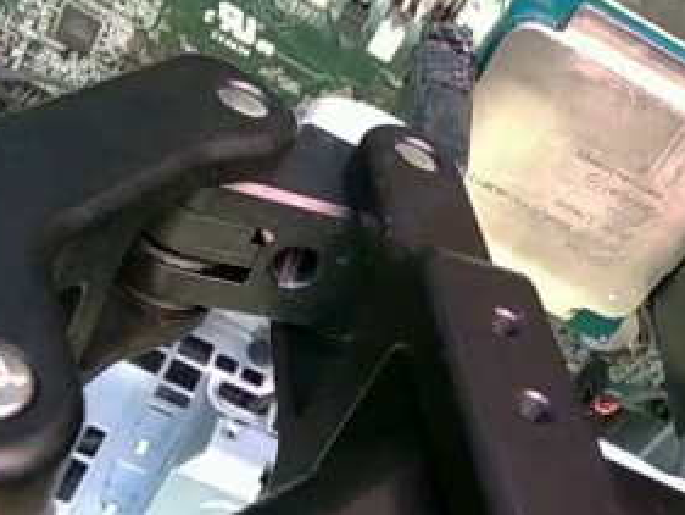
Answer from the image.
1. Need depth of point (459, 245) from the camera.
9.9cm
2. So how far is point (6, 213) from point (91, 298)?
1.7cm
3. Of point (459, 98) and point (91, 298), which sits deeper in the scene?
point (459, 98)
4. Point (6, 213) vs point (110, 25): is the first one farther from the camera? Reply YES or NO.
NO
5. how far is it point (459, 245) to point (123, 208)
3.2cm
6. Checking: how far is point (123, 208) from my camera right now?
8.9cm
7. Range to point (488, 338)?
8.2cm
